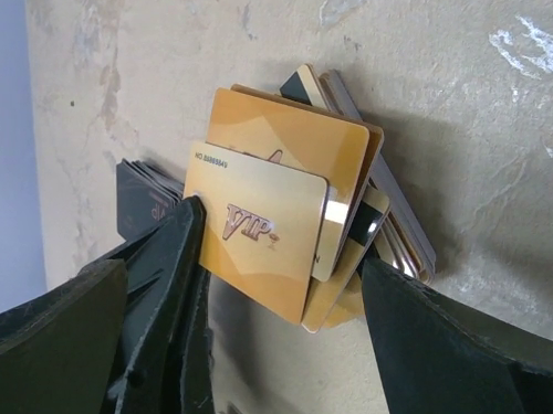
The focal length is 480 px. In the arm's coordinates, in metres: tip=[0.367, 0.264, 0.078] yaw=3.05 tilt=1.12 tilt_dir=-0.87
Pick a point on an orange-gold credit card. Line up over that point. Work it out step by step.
Orange-gold credit card: at (263, 199)
Spot straight below the gripper: (322, 256)
Gap right in the picture ≈ -0.028 m
Gap up in the picture ≈ 0.017 m
Picture right, in the arm's axes = (cos(yaw), sin(yaw)) = (cos(3.05), sin(3.05)) = (-0.996, 0.091)
Picture up, in the arm's axes = (-sin(yaw), cos(yaw)) = (-0.091, -0.996)
Move = gap right · picture right + gap up · picture up = -0.028 · (-0.996, 0.091) + 0.017 · (-0.091, -0.996) = (0.026, -0.019) m
Goal = tip + move = (0.367, 0.264) + (0.026, -0.019) = (0.393, 0.245) m
Distance to move = √(0.026² + (-0.019)²) = 0.032 m
Lined up before the move (within 0.02 m)? 0.032 ≥ 0.02, so no
